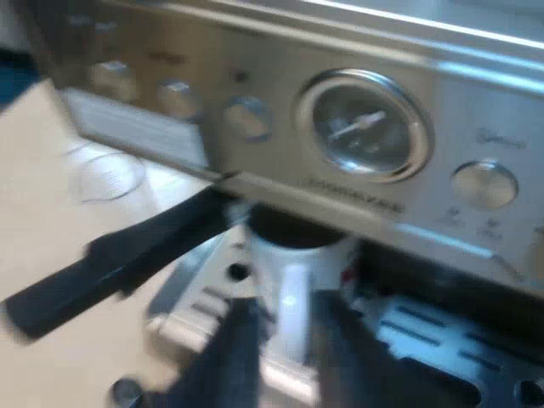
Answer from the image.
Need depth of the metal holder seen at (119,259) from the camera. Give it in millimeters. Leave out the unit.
250

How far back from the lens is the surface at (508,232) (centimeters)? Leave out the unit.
18.0

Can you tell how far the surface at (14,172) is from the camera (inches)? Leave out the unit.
22.5

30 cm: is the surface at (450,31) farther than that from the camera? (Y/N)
N.

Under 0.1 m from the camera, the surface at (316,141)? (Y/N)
N.

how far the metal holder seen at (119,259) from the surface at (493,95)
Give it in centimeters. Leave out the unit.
18.0

